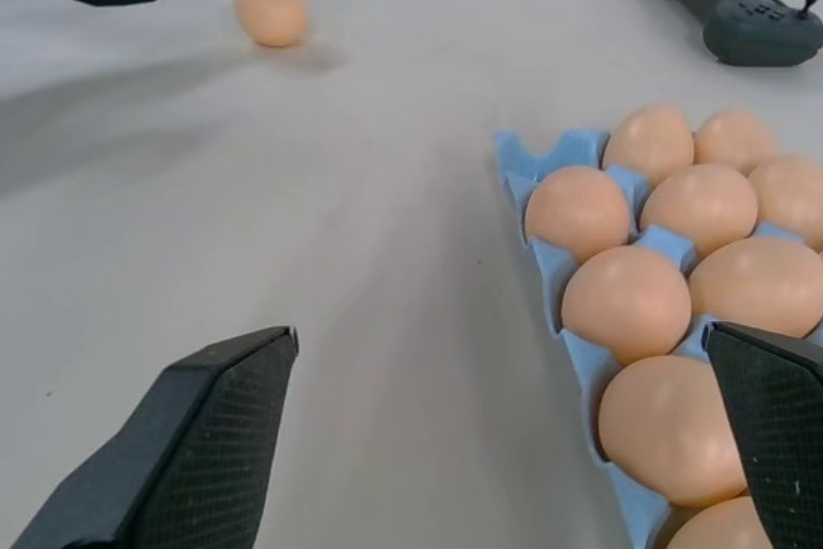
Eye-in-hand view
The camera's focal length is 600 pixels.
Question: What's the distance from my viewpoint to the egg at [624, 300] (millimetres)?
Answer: 181 mm

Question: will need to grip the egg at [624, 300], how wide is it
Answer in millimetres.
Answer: 38 mm

